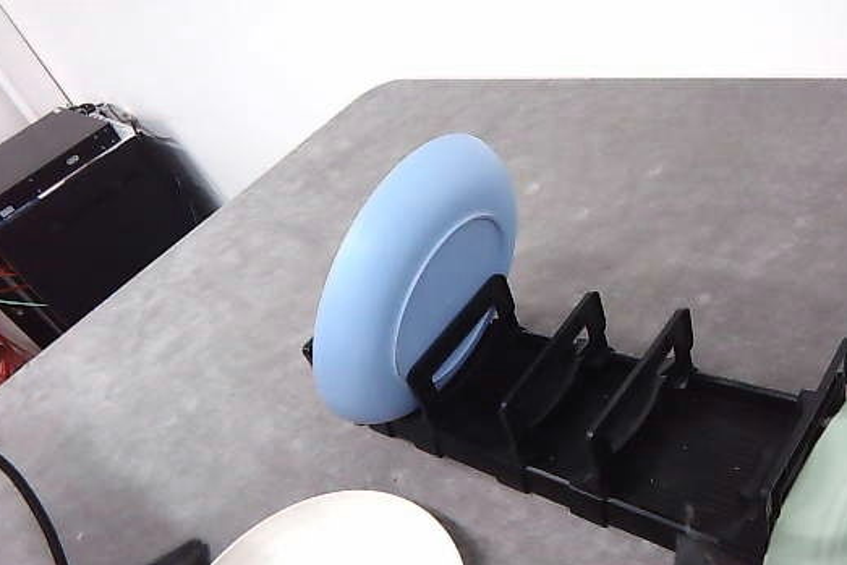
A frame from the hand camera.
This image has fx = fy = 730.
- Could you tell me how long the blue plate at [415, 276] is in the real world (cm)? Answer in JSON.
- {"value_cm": 18.6}
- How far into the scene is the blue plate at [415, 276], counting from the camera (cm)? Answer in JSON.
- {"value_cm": 42.0}
